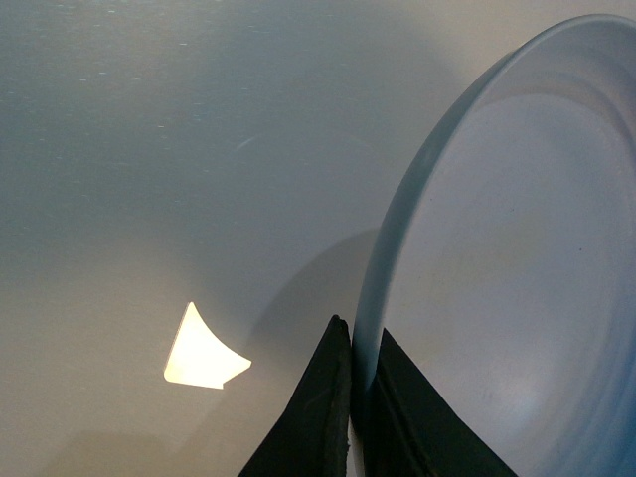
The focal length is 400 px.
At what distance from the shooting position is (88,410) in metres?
0.165

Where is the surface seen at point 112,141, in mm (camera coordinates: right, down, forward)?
(-84, -42, 162)

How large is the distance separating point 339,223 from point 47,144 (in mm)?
135

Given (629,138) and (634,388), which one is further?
(634,388)

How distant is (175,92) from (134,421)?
5.74 inches

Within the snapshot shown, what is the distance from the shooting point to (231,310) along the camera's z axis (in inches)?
7.53

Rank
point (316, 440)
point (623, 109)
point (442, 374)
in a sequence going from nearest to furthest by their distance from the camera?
point (316, 440), point (442, 374), point (623, 109)

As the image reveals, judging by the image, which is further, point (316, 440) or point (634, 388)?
point (634, 388)

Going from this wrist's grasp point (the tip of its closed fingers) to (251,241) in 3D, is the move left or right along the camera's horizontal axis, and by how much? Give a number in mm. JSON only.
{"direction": "left", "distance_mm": 41}

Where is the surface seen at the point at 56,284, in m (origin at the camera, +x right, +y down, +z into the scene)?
(-0.104, 0.016, 0.156)

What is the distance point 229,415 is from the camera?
196 millimetres

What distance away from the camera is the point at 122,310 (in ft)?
0.552

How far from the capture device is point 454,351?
13.3cm

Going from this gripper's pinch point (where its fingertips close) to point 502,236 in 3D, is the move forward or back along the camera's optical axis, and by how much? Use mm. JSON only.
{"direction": "forward", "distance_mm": 39}

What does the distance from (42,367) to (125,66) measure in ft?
0.414

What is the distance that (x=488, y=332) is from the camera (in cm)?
14.2

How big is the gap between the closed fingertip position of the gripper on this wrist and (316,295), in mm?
110

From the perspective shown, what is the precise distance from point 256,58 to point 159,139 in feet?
0.200

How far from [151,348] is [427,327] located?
0.398 ft

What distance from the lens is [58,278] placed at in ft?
0.512

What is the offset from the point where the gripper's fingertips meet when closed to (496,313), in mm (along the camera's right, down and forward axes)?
(56, 4, 42)

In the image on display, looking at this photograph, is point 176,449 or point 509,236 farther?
point 176,449

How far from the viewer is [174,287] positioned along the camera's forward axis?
17.8 cm

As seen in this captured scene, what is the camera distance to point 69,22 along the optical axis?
0.502 feet

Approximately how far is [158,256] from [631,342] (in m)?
0.231

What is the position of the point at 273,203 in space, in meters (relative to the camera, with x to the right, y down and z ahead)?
(-0.022, -0.020, 0.196)

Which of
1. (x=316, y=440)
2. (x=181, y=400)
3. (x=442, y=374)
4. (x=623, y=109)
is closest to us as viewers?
(x=316, y=440)
